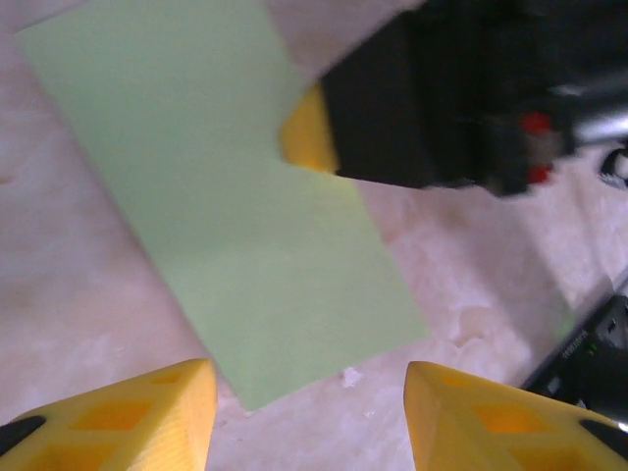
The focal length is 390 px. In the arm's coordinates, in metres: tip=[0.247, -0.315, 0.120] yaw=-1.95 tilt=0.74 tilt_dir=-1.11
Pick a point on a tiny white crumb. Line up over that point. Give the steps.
Tiny white crumb: pixel (351, 377)
Where the gripper would land: (193, 323)
Offset right in the picture ≈ 0.094 m
Offset up in the picture ≈ -0.038 m
Picture right, in the arm's axes = (cos(yaw), sin(yaw)) = (cos(-1.95), sin(-1.95)) = (-0.370, -0.929)
Picture up, in the arm's axes = (-sin(yaw), cos(yaw)) = (0.929, -0.370)
Move = offset right × picture right + offset up × picture up = 0.094 × (-0.370, -0.929) + (-0.038) × (0.929, -0.370) = (-0.070, -0.073) m
New position = tip + move = (0.247, -0.315) + (-0.070, -0.073) = (0.177, -0.388) m
Distance to move = √((-0.070)² + (-0.073)²) = 0.101 m
Lined up before the move (within 0.02 m)? 0.101 ≥ 0.02, so no
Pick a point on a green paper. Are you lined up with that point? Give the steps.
Green paper: pixel (175, 92)
Where the gripper would land: (193, 323)
Offset right in the picture ≈ -0.012 m
Offset up in the picture ≈ 0.111 m
Picture right, in the arm's axes = (cos(yaw), sin(yaw)) = (cos(-1.95), sin(-1.95)) = (-0.370, -0.929)
Picture up, in the arm's axes = (-sin(yaw), cos(yaw)) = (0.929, -0.370)
Move = offset right × picture right + offset up × picture up = -0.012 × (-0.370, -0.929) + 0.111 × (0.929, -0.370) = (0.108, -0.030) m
New position = tip + move = (0.247, -0.315) + (0.108, -0.030) = (0.355, -0.345) m
Distance to move = √(0.108² + (-0.030)²) = 0.112 m
Lined up (within 0.02 m)? 0.112 ≥ 0.02, so no
